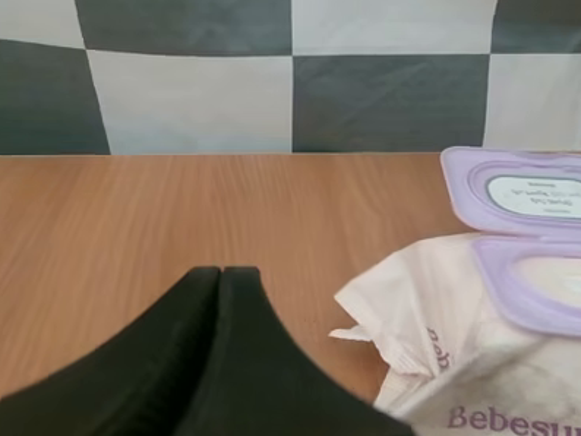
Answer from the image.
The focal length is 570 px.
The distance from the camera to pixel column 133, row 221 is 403 mm.
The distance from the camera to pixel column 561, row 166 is 311 mm.
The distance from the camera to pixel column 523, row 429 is 203 mm.
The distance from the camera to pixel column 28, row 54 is 419 mm.
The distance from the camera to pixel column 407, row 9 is 409 mm.
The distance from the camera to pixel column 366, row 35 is 420 mm.
